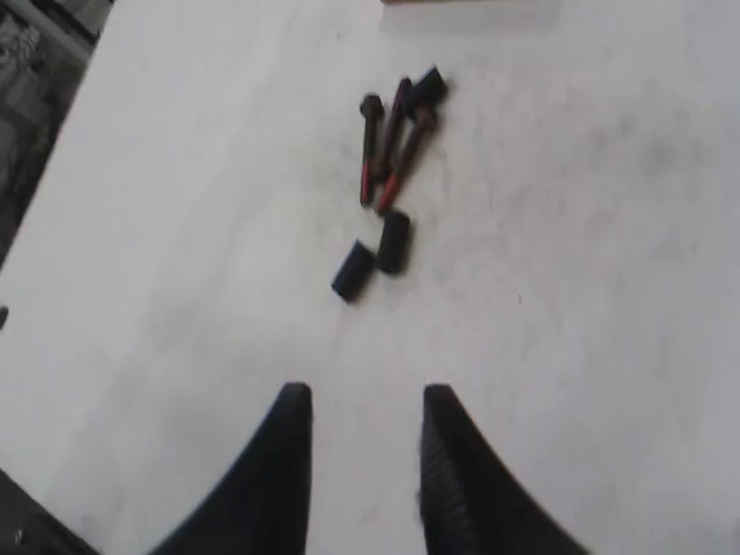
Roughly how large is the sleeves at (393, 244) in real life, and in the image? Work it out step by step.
Actual span ≈ 3.8 cm
Edges: (388, 273), (400, 212)
Span in the image = √((400 - 388)² + (273 - 212)²) = 62 px
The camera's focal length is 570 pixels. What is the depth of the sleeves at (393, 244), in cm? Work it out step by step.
Depth = focal length × actual span / span in the image = 570 × 3.8 / 62 = 34.9 cm
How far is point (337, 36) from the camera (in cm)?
44.5
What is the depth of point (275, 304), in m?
0.390
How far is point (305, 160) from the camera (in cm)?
42.0
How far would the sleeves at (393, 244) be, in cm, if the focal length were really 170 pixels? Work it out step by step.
Depth = focal length × actual span / span in the image = 170 × 3.8 / 62 = 10.4 cm
